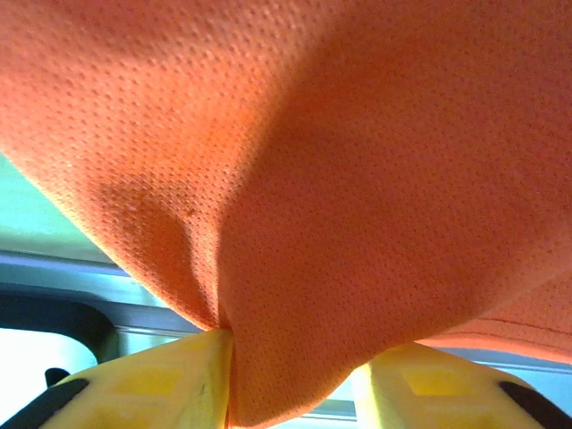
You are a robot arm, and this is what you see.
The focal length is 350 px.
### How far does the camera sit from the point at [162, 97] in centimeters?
6.5 cm, roughly.

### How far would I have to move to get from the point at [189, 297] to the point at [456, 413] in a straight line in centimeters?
Close to 5.8 cm.

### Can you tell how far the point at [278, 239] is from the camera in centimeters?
Roughly 7.3 cm.

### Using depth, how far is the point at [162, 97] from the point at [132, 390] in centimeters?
Roughly 5.7 cm.

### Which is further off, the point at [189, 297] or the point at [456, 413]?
It's the point at [189, 297].

